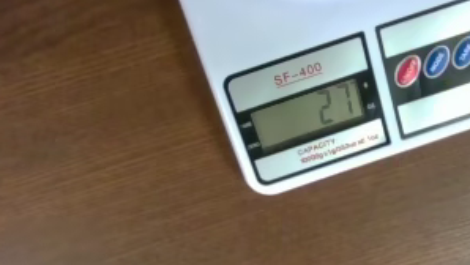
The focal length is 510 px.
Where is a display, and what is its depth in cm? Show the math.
Position in the image: (324, 109)
Opposite edges: (257, 131), (359, 97)
Size in the image = √((359 − 257)² + (131 − 97)²) = 108 px
Actual size ≈ 5.1 cm
Distance = focal length × actual size ÷ size in the image = 510 × 5.1 ÷ 108 = 24.1 cm
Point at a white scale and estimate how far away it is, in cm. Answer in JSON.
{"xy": [361, 38], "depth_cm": 23.4}
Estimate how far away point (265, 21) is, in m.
0.23
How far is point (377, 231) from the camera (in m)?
0.28
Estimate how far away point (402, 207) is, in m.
0.28
